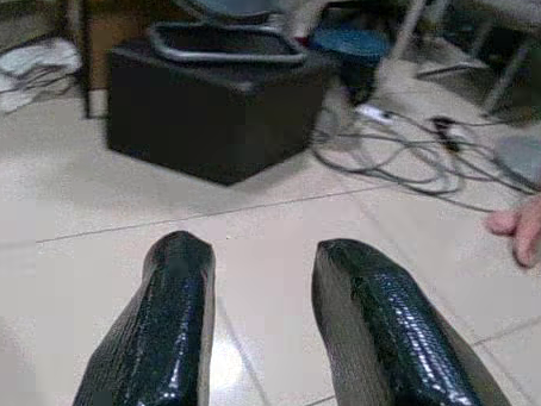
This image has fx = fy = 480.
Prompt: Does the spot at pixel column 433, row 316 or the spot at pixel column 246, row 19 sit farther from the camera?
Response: The spot at pixel column 246, row 19

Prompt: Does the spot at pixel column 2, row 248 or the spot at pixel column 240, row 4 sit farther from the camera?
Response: The spot at pixel column 240, row 4

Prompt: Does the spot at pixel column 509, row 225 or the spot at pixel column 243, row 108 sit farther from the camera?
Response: The spot at pixel column 509, row 225

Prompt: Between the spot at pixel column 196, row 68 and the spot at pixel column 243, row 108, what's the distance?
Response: 144 mm

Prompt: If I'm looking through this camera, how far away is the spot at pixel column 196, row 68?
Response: 1108 mm

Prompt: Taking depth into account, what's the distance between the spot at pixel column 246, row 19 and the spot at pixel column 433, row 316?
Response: 1189 mm

